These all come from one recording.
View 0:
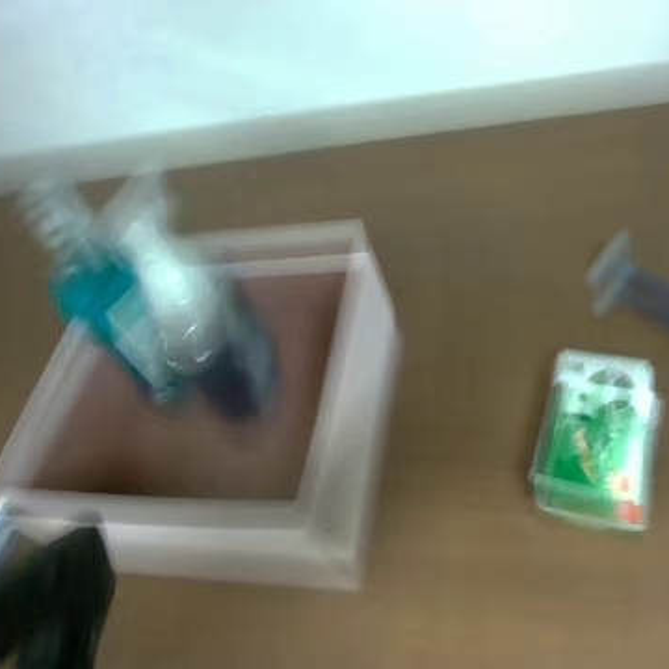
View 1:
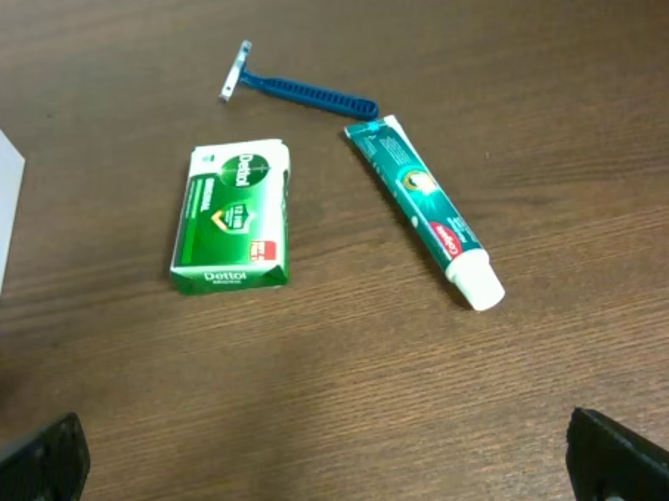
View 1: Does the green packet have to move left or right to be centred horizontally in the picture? Right.
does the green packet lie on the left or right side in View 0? Right.
